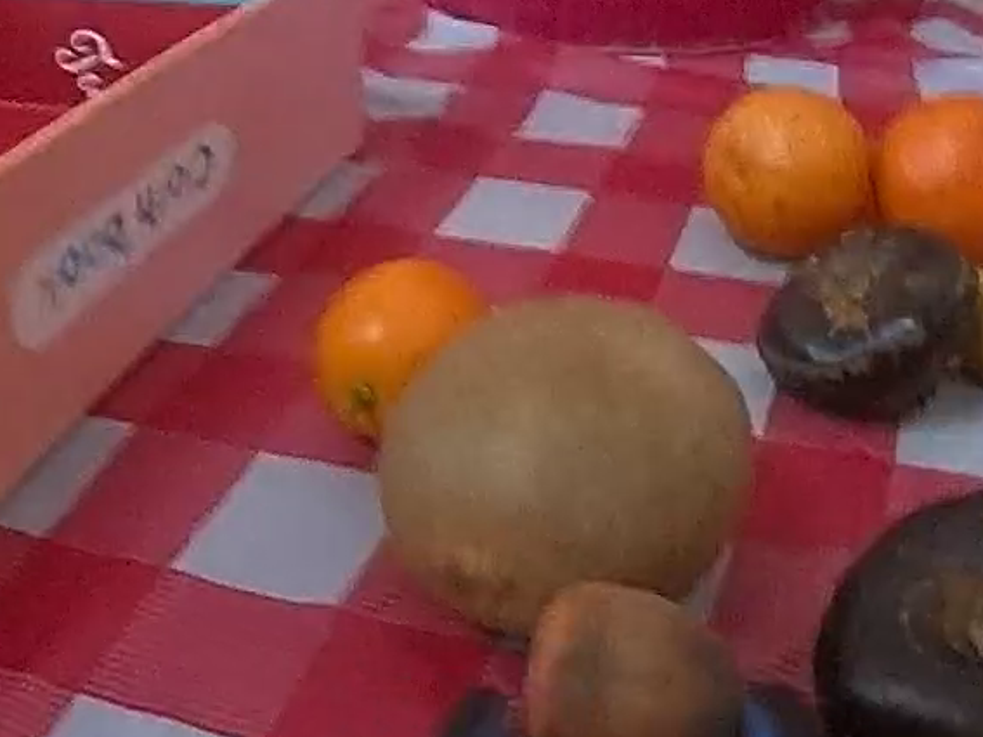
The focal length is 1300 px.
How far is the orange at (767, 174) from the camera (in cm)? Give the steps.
True size ≈ 3.5 cm
Opposite edges: (703, 174), (871, 174)
Apparent size = 871 − 703 = 168 px
Distance from the camera = focal length × true size ÷ apparent size = 1300 × 3.5 ÷ 168 = 27.1 cm
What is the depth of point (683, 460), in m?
0.16
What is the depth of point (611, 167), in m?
0.31
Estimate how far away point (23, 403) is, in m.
0.19
